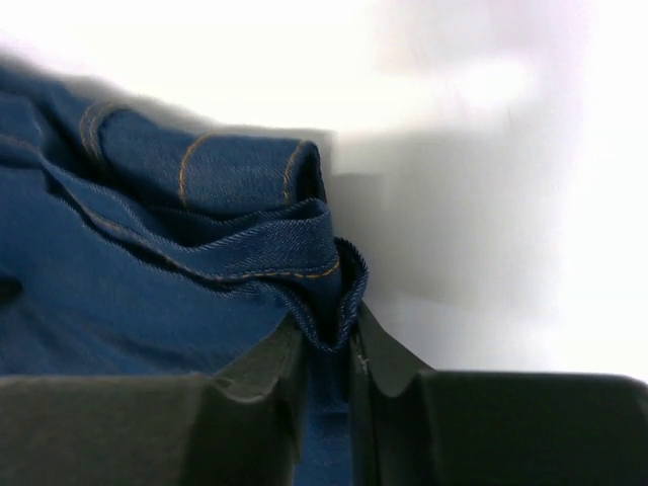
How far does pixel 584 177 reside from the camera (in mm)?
109

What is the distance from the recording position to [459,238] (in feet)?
0.43

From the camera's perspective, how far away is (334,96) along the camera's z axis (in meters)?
0.14

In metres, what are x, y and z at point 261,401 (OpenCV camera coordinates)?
(-0.009, 0.025, 0.063)

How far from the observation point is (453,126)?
0.12 m

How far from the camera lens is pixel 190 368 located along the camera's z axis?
177mm

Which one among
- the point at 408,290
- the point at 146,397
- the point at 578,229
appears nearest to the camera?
the point at 146,397

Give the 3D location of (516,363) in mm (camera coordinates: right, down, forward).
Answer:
(67, 42, 136)

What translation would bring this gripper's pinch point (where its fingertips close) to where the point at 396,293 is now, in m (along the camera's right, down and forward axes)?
(0.030, -0.004, 0.000)

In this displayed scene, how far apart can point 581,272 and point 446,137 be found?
0.06m

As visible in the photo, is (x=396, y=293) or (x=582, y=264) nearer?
(x=582, y=264)

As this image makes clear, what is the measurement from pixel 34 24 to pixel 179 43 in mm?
92

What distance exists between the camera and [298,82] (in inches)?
5.43

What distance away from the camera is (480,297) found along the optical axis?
0.438 ft

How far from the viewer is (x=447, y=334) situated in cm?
14.5

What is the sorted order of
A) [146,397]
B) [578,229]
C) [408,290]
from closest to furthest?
[146,397]
[578,229]
[408,290]

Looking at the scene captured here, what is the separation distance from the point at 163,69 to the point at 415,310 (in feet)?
0.45

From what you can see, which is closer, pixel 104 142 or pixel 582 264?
pixel 582 264

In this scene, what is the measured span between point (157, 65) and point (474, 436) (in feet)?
0.57

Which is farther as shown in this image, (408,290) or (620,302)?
(408,290)

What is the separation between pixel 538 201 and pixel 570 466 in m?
0.10

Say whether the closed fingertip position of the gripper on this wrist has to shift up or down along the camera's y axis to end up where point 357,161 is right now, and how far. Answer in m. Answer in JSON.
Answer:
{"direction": "up", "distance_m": 0.051}

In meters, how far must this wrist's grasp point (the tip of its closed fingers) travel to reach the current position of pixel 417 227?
0.05

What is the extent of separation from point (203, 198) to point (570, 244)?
0.12 metres

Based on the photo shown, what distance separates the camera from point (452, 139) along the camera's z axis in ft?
0.40

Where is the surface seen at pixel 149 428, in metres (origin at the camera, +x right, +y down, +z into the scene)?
(-0.015, 0.016, 0.034)

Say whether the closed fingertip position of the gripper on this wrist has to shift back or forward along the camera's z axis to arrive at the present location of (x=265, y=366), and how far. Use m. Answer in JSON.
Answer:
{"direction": "back", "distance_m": 0.062}
